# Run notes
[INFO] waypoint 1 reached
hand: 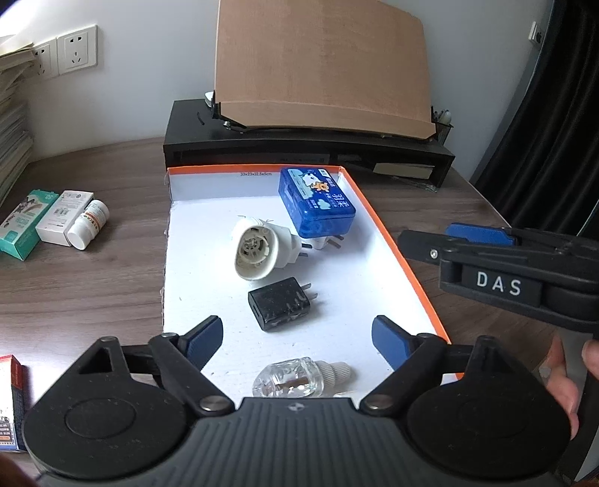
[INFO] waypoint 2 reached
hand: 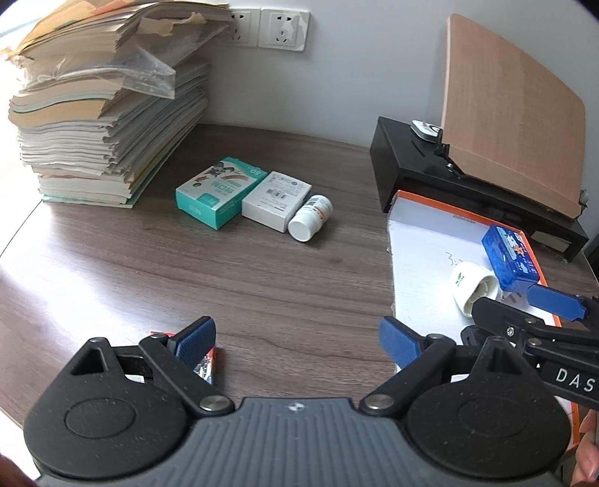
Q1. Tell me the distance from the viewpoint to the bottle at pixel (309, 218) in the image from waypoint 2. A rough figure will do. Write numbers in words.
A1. Twelve inches.

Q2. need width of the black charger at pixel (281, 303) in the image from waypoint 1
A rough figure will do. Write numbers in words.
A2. Two inches.

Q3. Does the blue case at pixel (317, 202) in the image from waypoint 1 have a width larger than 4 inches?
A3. Nope.

